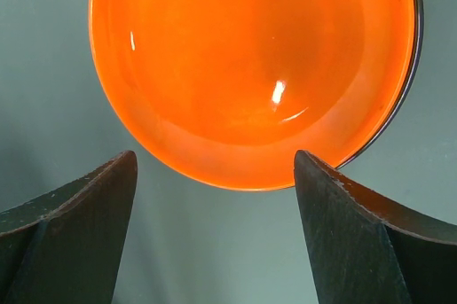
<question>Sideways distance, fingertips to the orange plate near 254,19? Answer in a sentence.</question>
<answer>Compared with the fingertips, the orange plate near 254,19 sits off to the side by 19 mm to the right.</answer>
